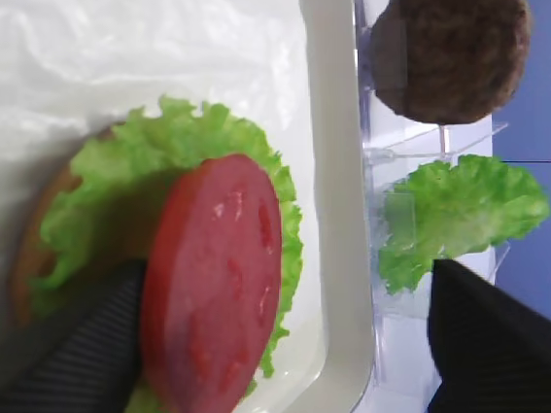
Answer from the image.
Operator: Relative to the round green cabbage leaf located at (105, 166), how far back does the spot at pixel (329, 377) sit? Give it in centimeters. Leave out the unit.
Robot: 14.4
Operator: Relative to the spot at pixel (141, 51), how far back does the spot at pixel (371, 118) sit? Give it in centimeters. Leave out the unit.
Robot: 14.5
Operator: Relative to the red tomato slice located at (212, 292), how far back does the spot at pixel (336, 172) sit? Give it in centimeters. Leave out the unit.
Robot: 12.8
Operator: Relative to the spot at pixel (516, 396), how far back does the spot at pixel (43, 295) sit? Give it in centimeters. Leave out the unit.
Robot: 4.5
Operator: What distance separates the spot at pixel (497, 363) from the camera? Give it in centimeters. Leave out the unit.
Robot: 8.0
